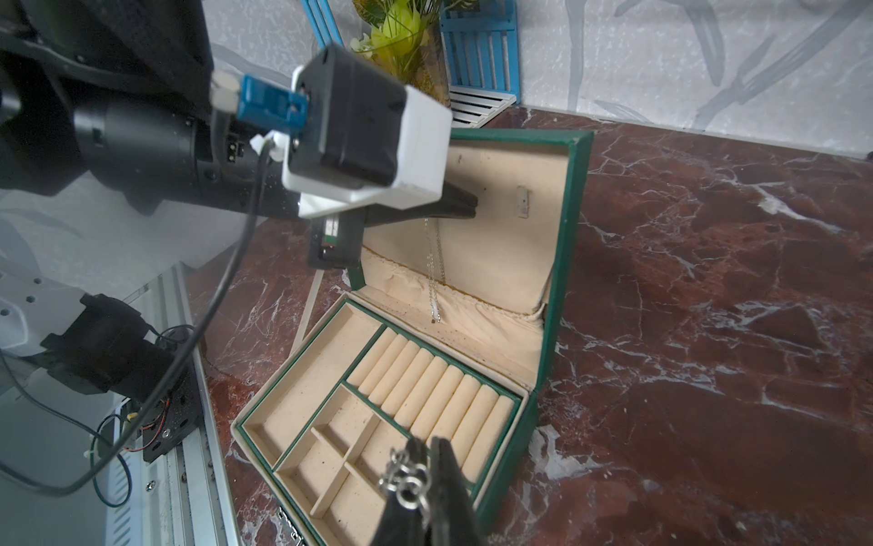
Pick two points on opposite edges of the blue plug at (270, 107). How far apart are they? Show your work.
True span ≈ 1.2 cm
Edges: (263, 130), (278, 87)
Apparent span = sqrt((278 - 263)^2 + (130 - 87)^2) = 46 px
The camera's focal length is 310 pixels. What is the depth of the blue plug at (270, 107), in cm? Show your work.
Distance from the camera = focal length * true span / apparent span = 310 * 1.2 / 46 = 8.1 cm
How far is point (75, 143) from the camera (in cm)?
14.8
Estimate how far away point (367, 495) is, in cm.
23.8
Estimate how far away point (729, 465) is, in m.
0.220
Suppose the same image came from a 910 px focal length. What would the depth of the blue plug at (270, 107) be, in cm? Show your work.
Distance from the camera = focal length * true span / apparent span = 910 * 1.2 / 46 = 23.7 cm
